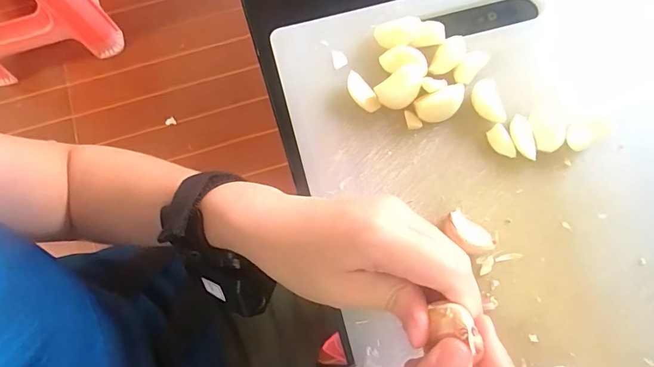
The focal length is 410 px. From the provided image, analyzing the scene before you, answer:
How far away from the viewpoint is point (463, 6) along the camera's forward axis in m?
0.303

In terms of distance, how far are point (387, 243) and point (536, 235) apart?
0.414 feet

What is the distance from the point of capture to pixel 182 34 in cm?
118.7

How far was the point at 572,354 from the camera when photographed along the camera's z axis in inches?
9.30

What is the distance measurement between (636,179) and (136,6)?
1339 mm

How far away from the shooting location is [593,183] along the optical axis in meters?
0.261

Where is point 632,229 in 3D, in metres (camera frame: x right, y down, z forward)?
(0.190, 0.028, 0.256)

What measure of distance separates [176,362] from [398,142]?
0.257 m

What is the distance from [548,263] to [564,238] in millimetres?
20

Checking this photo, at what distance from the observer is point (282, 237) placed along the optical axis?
209mm

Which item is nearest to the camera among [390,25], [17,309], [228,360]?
[17,309]

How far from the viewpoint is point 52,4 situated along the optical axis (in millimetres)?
988

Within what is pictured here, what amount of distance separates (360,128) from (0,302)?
0.705ft

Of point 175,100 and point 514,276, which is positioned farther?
point 175,100

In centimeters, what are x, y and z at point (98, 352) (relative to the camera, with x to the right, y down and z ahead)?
(-13.1, 9.7, 23.5)

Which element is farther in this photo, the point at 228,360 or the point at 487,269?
the point at 228,360

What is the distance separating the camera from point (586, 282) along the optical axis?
9.69 inches

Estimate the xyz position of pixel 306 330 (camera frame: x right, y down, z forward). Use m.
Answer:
(-0.021, 0.149, 0.416)

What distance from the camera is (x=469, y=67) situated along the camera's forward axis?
274mm

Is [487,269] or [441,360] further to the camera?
[487,269]

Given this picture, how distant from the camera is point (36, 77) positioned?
1.135 metres

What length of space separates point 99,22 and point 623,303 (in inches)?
49.29

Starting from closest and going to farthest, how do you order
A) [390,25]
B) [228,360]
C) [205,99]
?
[390,25], [228,360], [205,99]
